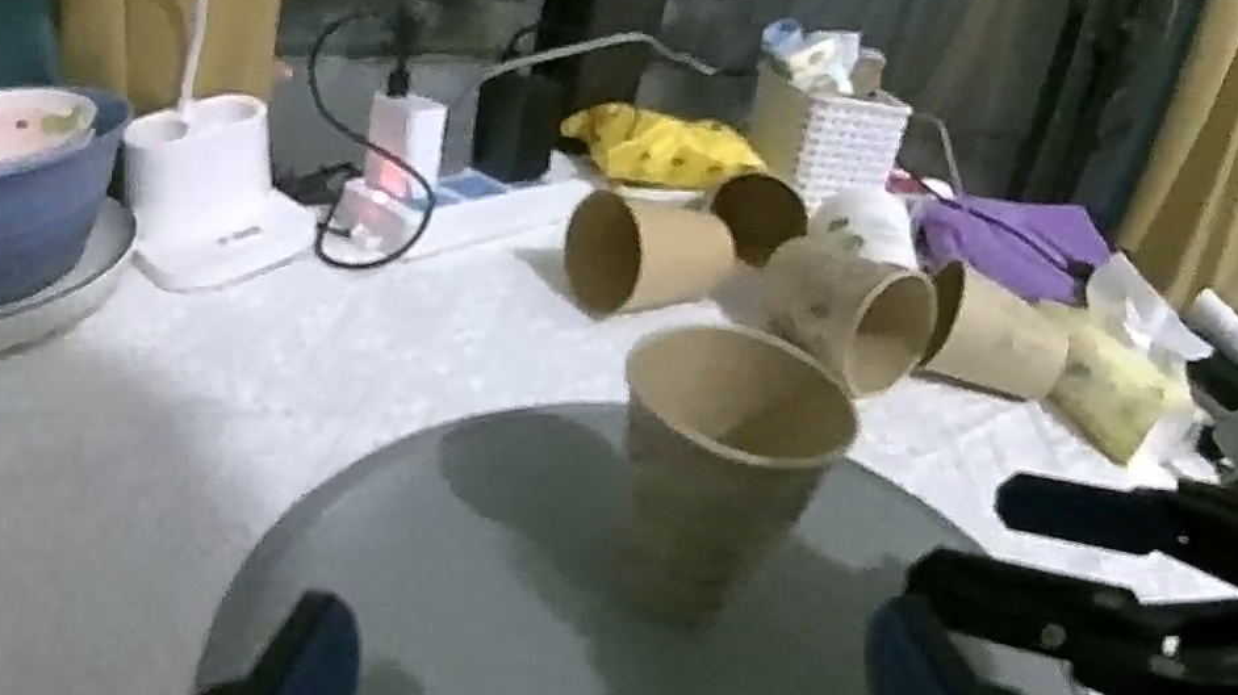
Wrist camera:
The brown paper cup near (x=687, y=259) has a width of 5.6 cm.
Physically, the brown paper cup near (x=687, y=259) is about 9.7 cm in length.
